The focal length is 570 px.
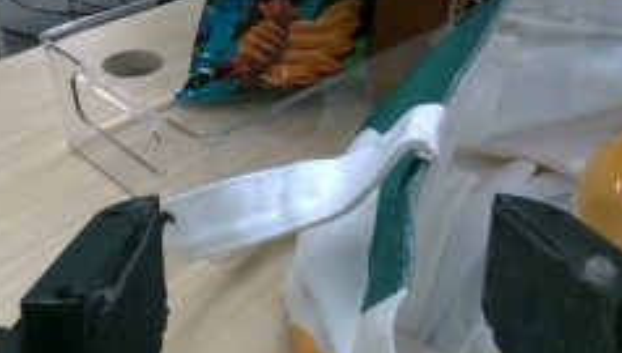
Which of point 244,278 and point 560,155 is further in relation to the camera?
point 560,155

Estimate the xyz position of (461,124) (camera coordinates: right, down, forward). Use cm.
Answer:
(7.9, -2.8, 30.7)

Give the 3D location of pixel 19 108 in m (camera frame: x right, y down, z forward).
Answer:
(-0.214, -0.050, 0.405)

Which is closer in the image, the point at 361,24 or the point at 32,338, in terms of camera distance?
the point at 32,338

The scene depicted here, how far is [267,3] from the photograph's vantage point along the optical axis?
36.0cm

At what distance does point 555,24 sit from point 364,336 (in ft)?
0.70

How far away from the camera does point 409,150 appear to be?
0.563 feet

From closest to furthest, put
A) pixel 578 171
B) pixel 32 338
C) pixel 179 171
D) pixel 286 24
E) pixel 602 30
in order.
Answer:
1. pixel 32 338
2. pixel 179 171
3. pixel 602 30
4. pixel 578 171
5. pixel 286 24

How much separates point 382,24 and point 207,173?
19.1cm

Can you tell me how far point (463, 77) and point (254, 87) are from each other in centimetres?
22.6

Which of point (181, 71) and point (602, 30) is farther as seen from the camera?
point (181, 71)

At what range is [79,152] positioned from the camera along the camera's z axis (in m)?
0.36

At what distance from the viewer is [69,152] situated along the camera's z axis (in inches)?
14.38

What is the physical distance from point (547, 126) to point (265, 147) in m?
0.16

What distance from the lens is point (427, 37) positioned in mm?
357

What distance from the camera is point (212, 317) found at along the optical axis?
0.27 metres

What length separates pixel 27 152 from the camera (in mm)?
362

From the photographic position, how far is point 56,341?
6.7cm

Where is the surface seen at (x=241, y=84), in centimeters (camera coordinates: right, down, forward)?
(-4.9, -6.4, 39.7)

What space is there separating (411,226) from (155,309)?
0.08 meters

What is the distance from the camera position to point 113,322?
7.3 centimetres

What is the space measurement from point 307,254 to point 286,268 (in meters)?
0.09

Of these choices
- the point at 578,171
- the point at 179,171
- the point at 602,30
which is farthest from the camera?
the point at 578,171
